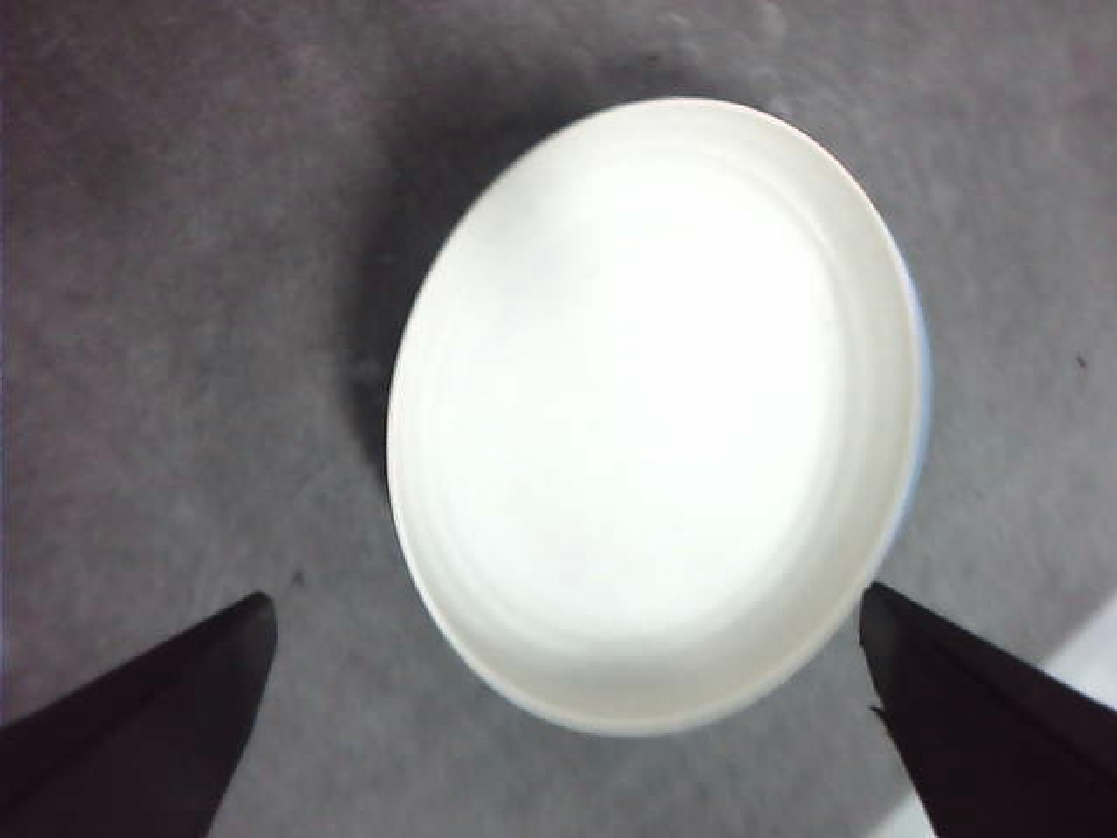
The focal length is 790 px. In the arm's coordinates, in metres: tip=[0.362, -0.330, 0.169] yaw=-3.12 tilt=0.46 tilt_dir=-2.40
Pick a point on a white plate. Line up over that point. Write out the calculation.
White plate: pixel (657, 418)
Where the gripper would land: (427, 493)
Error right in the image ~ 0.083 m
Error up in the image ~ 0.021 m
Image right, in the arm's axes = (cos(yaw), sin(yaw)) = (cos(-3.12), sin(-3.12)) = (-1.000, -0.022)
Image up, in the arm's axes = (-sin(yaw), cos(yaw)) = (0.022, -1.000)
Move = error right * image right + error up * image up = 0.083 * (-1.000, -0.022) + 0.021 * (0.022, -1.000) = (-0.083, -0.023) m
Goal = tip + move = (0.362, -0.330) + (-0.083, -0.023) = (0.279, -0.353) m
Distance to move = sqrt((-0.083)**2 + (-0.023)**2) = 0.086 m
Lined up before the move (within 0.02 m)? 0.086 >= 0.02, so no
